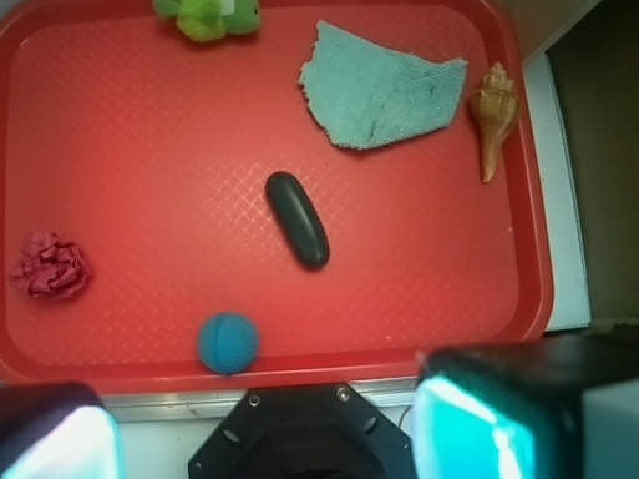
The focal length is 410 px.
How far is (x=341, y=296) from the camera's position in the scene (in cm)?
29.5

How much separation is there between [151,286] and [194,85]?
15.2 centimetres

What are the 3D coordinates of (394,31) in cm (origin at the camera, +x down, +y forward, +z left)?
(-16.2, 33.1, -5.9)

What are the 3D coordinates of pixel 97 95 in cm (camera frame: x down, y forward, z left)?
(-10.9, 29.1, 16.4)

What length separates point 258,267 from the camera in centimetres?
28.9

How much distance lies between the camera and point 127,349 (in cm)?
26.7

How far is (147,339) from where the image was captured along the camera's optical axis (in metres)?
0.270

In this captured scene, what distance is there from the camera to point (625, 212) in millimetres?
292

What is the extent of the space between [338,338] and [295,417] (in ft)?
0.203

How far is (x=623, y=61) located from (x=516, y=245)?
142mm

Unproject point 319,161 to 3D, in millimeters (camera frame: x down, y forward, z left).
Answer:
(-57, 308, 0)

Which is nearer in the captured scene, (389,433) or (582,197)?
(389,433)

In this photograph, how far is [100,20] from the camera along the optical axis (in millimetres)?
299

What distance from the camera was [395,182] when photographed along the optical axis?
1.032 ft

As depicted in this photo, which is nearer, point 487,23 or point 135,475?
point 135,475

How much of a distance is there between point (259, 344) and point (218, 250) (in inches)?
2.87

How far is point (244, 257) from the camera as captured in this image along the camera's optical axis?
0.289 meters

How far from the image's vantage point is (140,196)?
11.21 inches

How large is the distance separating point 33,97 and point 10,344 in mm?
183

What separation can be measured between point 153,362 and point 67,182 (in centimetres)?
14.4
